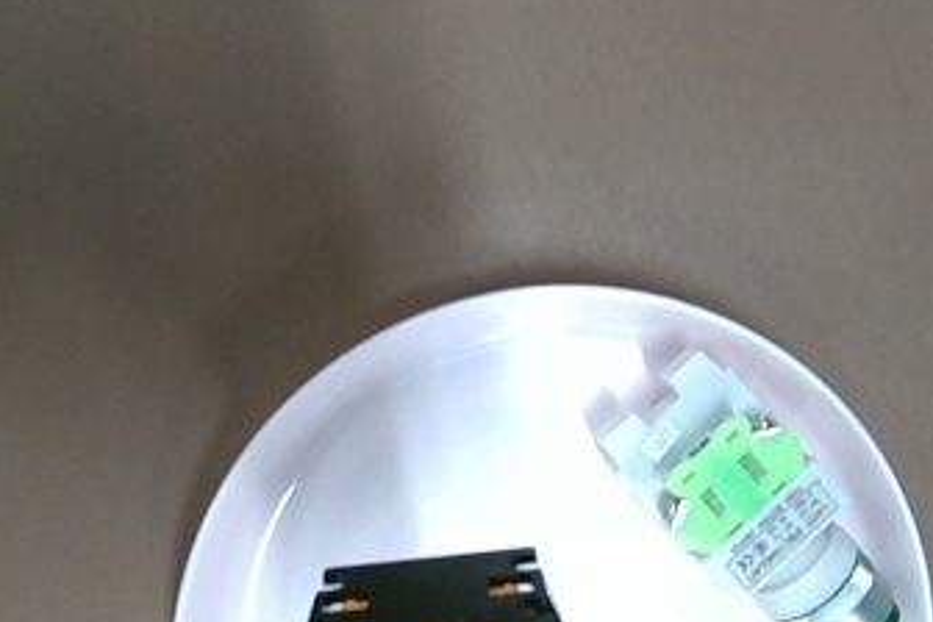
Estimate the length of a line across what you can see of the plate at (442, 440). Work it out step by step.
Actual size ≈ 17.5 cm
Opposite edges: (208, 513), (930, 601)
Size in pixels = √((930 − 208)² + (601 − 513)²) = 727 px
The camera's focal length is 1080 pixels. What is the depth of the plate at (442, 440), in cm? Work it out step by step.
Depth = focal length × actual size ÷ size in pixels = 1080 × 17.5 ÷ 727 = 26.0 cm
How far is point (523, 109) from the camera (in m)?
0.258
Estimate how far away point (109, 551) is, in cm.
25.8
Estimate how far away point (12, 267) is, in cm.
24.8
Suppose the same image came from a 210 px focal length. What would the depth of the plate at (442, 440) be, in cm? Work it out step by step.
Depth = focal length × actual size ÷ size in pixels = 210 × 17.5 ÷ 727 = 5.1 cm
